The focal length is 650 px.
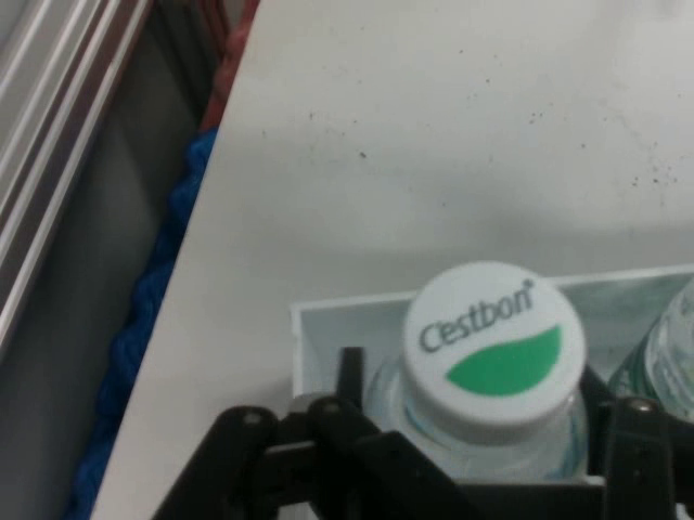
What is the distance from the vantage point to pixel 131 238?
24.67 inches

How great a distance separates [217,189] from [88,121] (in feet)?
0.457

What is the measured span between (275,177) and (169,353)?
117mm

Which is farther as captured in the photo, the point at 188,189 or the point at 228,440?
the point at 188,189

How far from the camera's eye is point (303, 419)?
13.7cm

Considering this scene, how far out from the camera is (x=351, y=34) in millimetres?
427

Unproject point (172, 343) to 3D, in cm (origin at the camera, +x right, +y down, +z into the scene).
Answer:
(-9.1, 4.4, 34.1)

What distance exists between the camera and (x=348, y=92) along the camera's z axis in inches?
15.95

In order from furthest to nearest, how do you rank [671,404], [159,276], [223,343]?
[159,276] → [223,343] → [671,404]

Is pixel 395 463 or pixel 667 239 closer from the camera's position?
pixel 395 463

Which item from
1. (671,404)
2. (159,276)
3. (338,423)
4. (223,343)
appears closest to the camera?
(338,423)

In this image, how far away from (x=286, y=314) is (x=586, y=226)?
6.48 inches

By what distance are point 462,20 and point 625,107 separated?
117 mm

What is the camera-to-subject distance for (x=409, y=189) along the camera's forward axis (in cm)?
37.0

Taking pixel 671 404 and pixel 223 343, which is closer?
pixel 671 404

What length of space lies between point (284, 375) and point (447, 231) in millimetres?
116

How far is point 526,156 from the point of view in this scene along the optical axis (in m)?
0.372

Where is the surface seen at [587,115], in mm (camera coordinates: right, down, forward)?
(138, -83, 381)

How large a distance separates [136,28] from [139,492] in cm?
35.6

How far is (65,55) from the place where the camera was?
0.443 metres

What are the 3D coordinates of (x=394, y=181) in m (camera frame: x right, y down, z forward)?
(0.026, -0.044, 0.373)

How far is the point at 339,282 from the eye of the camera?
1.137 ft

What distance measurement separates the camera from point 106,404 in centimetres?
57.9
